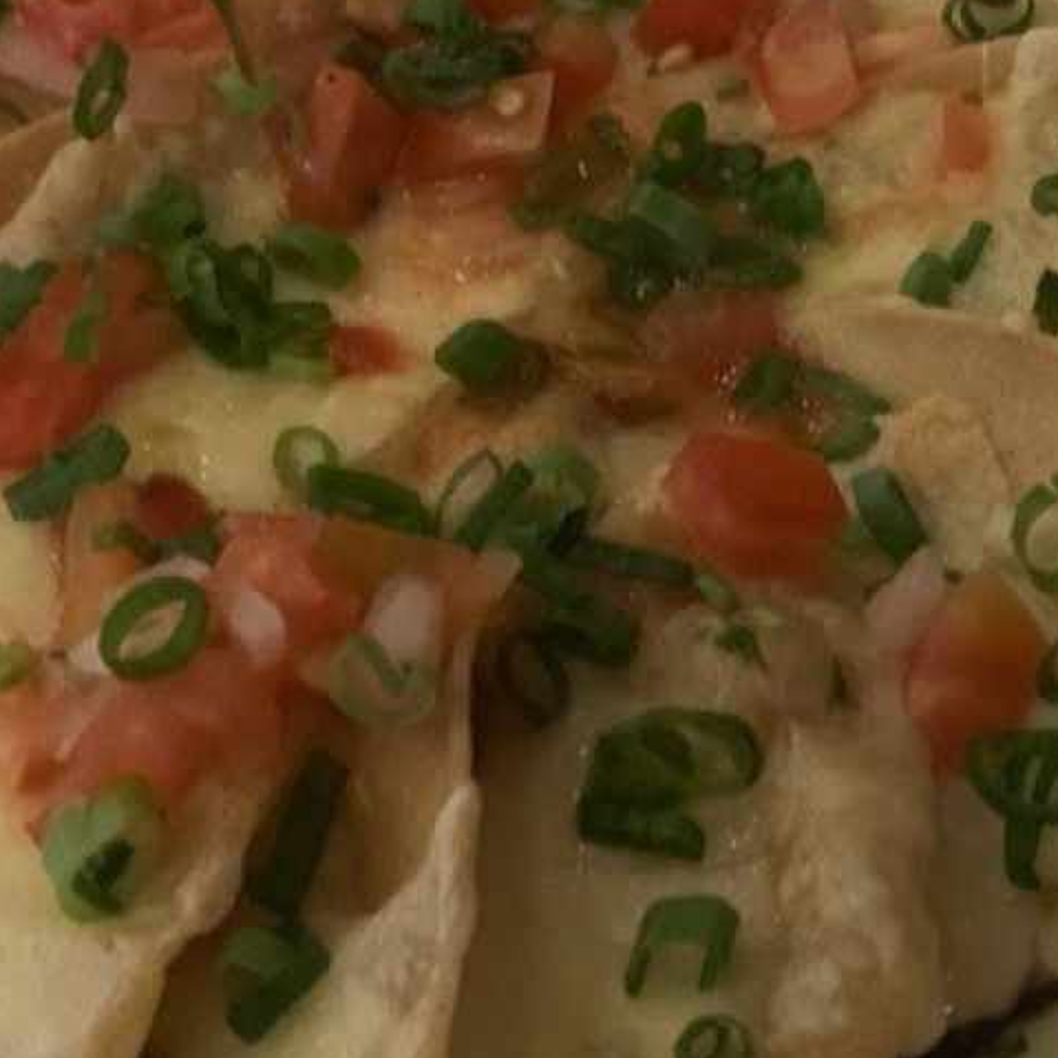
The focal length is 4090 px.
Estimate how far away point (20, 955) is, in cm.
40.9
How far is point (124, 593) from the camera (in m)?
0.42
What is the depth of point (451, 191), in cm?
48.3
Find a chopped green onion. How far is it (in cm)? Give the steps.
Position in the image: (297, 838)
Edge pixels: (268, 908), (330, 754)
Span in pixels = sqrt((330 - 268)**2 + (908 - 754)**2) = 166 px
True span ~ 1.7 cm
Distance from the camera = focal length * true span / span in pixels = 4090 * 1.7 / 166 = 41.9 cm
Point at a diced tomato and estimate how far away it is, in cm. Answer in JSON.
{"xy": [56, 381], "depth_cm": 44.8}
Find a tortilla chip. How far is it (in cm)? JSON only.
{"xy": [570, 1030], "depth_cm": 41.0}
